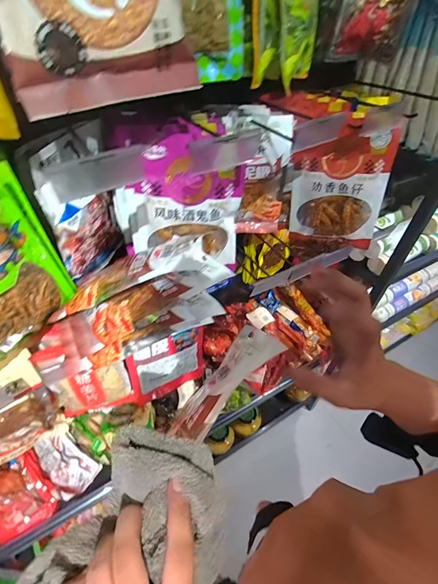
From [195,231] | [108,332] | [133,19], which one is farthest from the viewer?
[195,231]

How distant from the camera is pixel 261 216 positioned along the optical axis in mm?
747

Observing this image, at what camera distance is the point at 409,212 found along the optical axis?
1.072 m

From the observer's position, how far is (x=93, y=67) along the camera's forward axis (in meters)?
0.325

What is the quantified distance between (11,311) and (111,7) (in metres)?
0.387

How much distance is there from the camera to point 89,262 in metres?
0.606

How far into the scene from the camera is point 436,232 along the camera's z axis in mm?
1061

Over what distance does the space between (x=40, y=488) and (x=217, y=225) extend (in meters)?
0.776

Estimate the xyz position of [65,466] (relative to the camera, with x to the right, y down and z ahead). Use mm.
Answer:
(-393, 447, 806)

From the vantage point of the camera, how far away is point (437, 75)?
0.695 meters

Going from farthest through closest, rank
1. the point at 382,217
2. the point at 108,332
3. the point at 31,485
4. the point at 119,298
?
1. the point at 382,217
2. the point at 31,485
3. the point at 119,298
4. the point at 108,332

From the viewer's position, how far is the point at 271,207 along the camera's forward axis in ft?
2.409

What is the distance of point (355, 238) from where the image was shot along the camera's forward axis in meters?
0.740

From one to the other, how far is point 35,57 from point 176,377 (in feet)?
2.117

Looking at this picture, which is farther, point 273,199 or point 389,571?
point 273,199

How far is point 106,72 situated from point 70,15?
5.3cm

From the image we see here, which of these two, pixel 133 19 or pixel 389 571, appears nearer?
pixel 389 571

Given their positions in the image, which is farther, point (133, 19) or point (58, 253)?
point (58, 253)

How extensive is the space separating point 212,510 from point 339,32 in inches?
31.69

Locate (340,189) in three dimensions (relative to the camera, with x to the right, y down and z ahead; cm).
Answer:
(25.9, -21.9, 67.2)

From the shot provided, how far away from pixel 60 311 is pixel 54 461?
558 mm

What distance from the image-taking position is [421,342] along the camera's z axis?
2.135m

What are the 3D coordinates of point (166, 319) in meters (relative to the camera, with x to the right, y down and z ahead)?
(-0.085, 0.044, 0.509)
